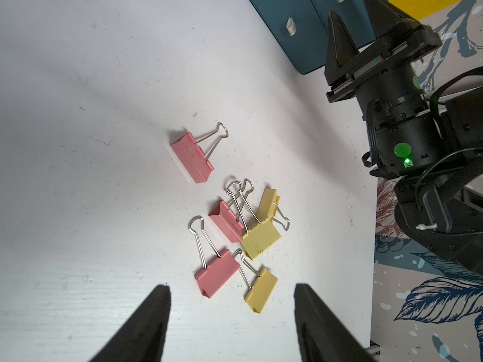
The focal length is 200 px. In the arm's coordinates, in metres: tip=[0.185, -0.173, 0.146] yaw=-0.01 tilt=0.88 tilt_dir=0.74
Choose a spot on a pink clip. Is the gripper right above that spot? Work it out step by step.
Pink clip: pixel (189, 152)
Where the gripper would land: (140, 241)
Error right in the image: about 0.043 m
Error up in the image: about 0.085 m
Image right, in the arm's axes = (cos(yaw), sin(yaw)) = (cos(-0.01), sin(-0.01)) = (1.000, -0.010)
Image up, in the arm's axes = (-sin(yaw), cos(yaw)) = (0.010, 1.000)
Move = error right * image right + error up * image up = 0.043 * (1.000, -0.010) + 0.085 * (0.010, 1.000) = (0.044, 0.085) m
Goal = tip + move = (0.185, -0.173) + (0.044, 0.085) = (0.229, -0.088) m
Length of the move = sqrt(0.044^2 + 0.085^2) = 0.096 m
Lined up (within 0.02 m)? 0.096 >= 0.02, so no
